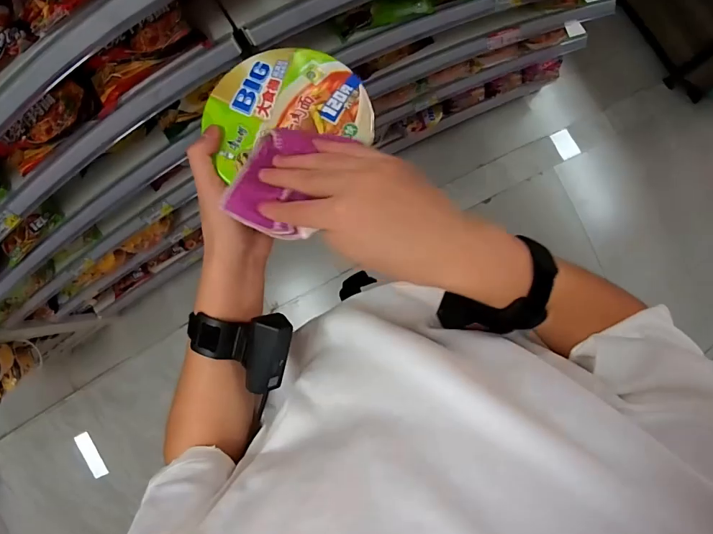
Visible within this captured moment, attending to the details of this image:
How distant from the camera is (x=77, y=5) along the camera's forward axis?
0.968ft

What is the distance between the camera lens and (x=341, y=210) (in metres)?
0.305

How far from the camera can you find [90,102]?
0.460 m

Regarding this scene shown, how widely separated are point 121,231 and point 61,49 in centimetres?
56.8

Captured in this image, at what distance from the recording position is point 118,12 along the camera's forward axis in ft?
1.085

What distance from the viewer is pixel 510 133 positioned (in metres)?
1.364

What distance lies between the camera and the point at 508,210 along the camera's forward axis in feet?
4.572

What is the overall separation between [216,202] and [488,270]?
0.727 feet

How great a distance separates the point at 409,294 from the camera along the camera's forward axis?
0.432 metres

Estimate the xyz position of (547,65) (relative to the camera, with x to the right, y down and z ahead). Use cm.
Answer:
(57.3, -60.3, 112.2)

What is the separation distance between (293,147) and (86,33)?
0.252 meters

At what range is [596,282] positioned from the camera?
1.130 ft

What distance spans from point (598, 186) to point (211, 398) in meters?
1.432

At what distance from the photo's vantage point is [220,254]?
0.360 meters

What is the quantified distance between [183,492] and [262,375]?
12.2 centimetres

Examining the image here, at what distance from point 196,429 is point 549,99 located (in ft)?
4.824

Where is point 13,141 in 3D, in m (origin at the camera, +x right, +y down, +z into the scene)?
(-0.422, -0.178, 0.418)

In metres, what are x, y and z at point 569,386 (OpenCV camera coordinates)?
(0.131, 0.067, 0.238)
